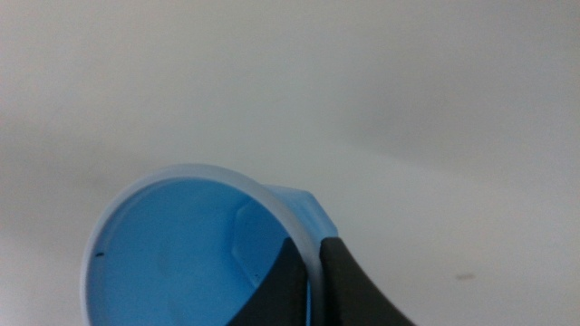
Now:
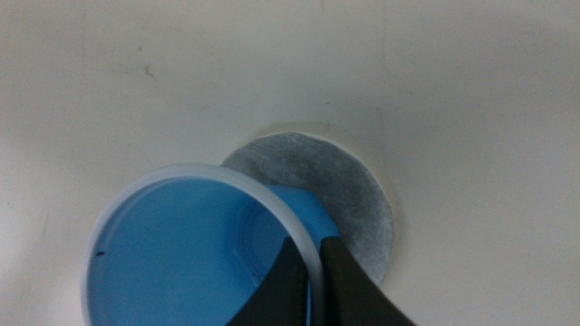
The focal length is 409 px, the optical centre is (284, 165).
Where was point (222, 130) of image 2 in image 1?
hidden
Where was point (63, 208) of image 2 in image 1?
[42, 286]
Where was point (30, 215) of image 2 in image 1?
[19, 293]
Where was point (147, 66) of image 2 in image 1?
[97, 181]
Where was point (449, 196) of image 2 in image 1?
hidden
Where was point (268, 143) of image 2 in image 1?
hidden
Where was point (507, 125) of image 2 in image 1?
[321, 198]
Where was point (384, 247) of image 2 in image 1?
hidden
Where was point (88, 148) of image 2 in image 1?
[59, 241]
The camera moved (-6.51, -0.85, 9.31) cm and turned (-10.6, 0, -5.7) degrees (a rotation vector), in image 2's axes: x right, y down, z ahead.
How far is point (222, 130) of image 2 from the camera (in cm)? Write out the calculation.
Same point in image 1: hidden, so can't triangulate
Depth ≈ 19.0 cm
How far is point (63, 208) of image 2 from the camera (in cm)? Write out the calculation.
Same point in image 1: (42, 286)
Lens distortion: small
Without the rotation = (42, 286) rotated by (10.6, 0, 5.7) degrees = (43, 184)
Parallax in y = 184 − 208 = -24 px
Pixels from centre = 184 − 165 = 19 px
Depth = (focal length × move down − pixels from centre × move ahead) / parallax = (409 × (-0.85) − 19 × 9.31) / (-24) = (-347.65 − 176.89) / (-24) = -524.54 / (-24) = 21.9 cm
